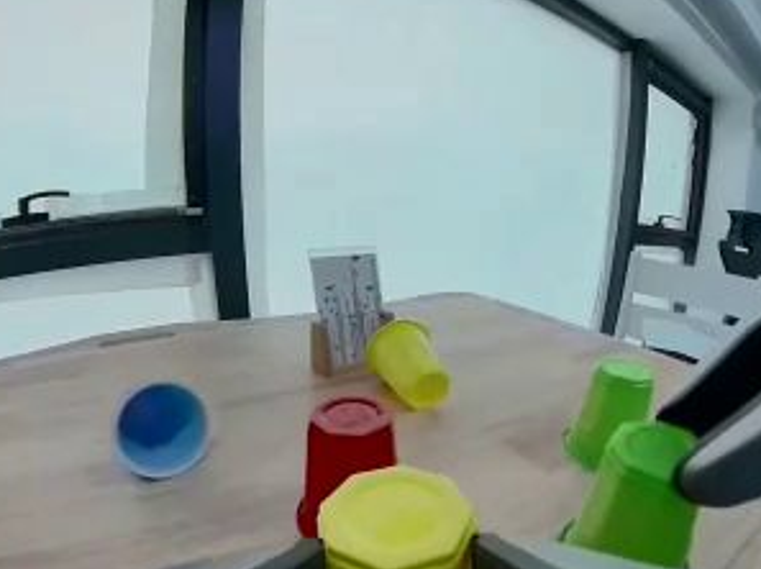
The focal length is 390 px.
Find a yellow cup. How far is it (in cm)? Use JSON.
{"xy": [403, 357], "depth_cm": 36.7}
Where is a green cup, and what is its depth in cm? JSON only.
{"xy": [623, 385], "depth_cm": 26.0}
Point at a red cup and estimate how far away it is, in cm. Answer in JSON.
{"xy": [352, 431], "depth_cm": 19.8}
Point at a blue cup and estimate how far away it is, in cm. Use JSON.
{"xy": [162, 426], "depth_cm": 27.5}
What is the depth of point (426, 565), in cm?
9.5
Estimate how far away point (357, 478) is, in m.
0.117
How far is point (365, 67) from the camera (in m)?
0.912
